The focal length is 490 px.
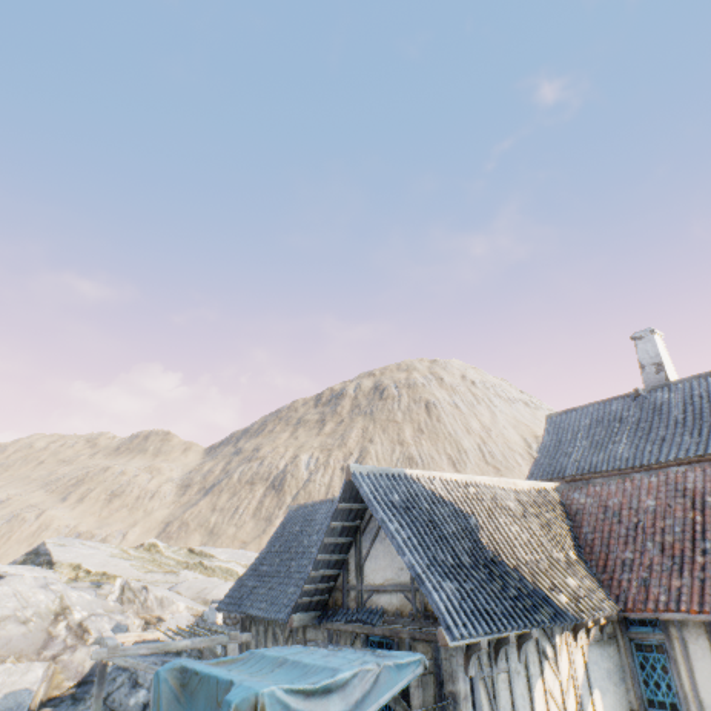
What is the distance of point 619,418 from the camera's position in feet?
60.2

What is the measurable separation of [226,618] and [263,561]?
19.4ft

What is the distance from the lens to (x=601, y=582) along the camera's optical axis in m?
11.5

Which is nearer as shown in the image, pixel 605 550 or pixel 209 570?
pixel 605 550

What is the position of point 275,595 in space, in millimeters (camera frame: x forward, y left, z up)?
(13693, 2125, -6480)

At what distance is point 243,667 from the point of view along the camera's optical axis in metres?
8.93

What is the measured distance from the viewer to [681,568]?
1046 cm

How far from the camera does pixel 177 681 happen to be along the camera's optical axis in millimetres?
8448

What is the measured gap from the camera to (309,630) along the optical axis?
40.6ft

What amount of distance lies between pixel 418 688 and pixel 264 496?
7488 cm

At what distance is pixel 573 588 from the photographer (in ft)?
34.7

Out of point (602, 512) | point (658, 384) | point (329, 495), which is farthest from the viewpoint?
point (329, 495)

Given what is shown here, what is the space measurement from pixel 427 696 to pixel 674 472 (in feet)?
27.5

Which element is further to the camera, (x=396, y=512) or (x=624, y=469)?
(x=624, y=469)

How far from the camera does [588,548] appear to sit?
12.5 metres

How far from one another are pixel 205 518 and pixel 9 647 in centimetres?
6473

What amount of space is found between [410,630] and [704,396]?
13.3 meters

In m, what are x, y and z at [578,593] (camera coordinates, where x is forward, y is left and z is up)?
(10.48, -4.73, -5.05)

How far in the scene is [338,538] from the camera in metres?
11.1

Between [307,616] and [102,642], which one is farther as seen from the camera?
[102,642]

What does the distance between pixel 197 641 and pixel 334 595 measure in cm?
396

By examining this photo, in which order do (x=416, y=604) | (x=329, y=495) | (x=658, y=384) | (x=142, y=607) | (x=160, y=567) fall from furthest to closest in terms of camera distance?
(x=329, y=495) → (x=160, y=567) → (x=142, y=607) → (x=658, y=384) → (x=416, y=604)

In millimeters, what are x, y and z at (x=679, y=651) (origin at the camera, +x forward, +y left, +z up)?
(9999, -6578, -6008)
